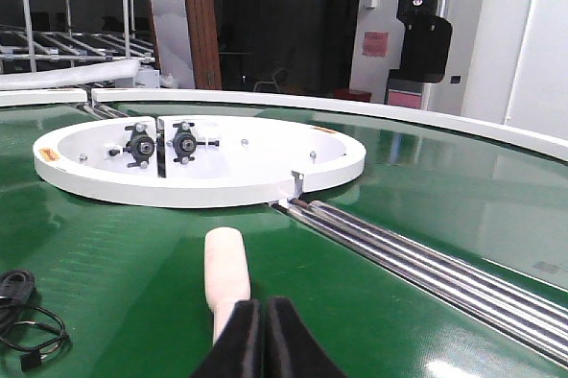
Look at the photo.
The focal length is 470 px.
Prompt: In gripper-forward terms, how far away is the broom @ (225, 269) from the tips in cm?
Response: 26.7 centimetres.

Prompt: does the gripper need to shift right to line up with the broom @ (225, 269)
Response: No.

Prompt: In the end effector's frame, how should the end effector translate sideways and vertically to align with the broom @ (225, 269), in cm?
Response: 2.9 centimetres to the left and 12.1 centimetres down.

